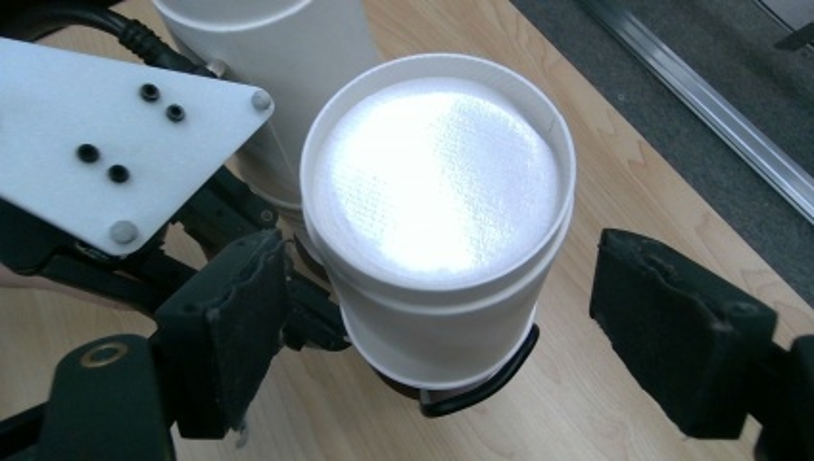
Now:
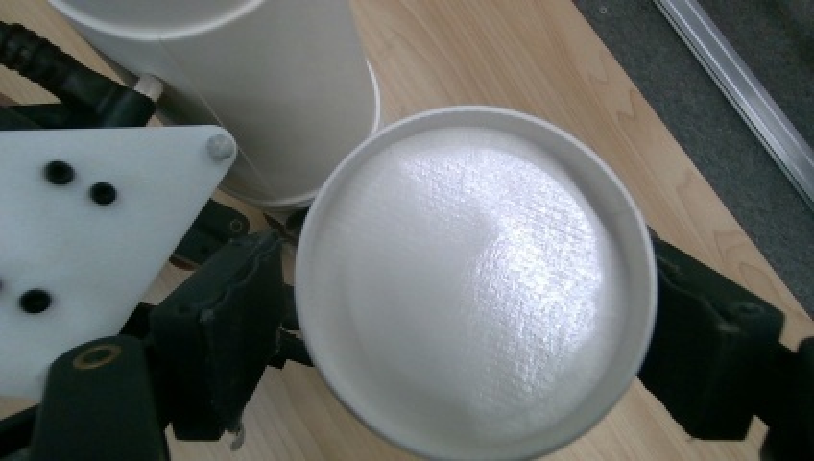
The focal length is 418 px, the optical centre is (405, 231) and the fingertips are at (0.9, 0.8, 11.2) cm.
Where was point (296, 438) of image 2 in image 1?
out of view
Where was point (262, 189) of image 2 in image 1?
[291, 186]
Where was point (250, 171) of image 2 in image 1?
[282, 162]
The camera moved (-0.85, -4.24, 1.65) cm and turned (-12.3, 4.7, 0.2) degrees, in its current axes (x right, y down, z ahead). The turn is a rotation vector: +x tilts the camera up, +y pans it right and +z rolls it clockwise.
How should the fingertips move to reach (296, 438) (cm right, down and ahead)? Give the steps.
Match in image 1: out of view, so can't triangulate
Depth by eye: about 29.6 cm
Right of the camera = (x - centre x) * depth / focal length = (296 - 405) * 29.6 / 418 = -7.7 cm
Down from the camera = (y - centre y) * depth / focal length = (438 - 231) * 29.6 / 418 = 14.7 cm
From the fingertips = (right, down, depth) - fingertips = (-7.7, 14.7, 29.6) - (0.9, 0.8, 11.2) = (-8.6, 13.9, 18.4) cm
Would closing now pinch that exact spot? no
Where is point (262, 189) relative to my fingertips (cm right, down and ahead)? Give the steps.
Match in image 1: (291, 186)
Lens distortion: small
Corrected for the turn = (291, 186) rotated by (12.3, -4.7, -0.2) degrees = (246, 89)
Shift in y = 89 - 189 = -100 px
Pixels from centre = 89 - 231 = -142 px
Depth = (focal length * move down - pixels from centre * move ahead) / shift = (418 * (-4.24) - (-142) * 1.65) / (-100) = (-1772.32 - (-234.3)) / (-100) = -1538.02 / (-100) = 15.4 cm
Right of the camera = (x - centre x) * depth / focal length = (262 - 405) * 15.4 / 418 = -5.3 cm
Down from the camera = (y - centre y) * depth / focal length = (189 - 231) * 15.4 / 418 = -1.5 cm
From the fingertips = (right, down, depth) - fingertips = (-5.3, -1.5, 15.4) - (0.9, 0.8, 11.2) = (-6.2, -2.3, 4.2) cm
Would closing now pinch that exact spot? no
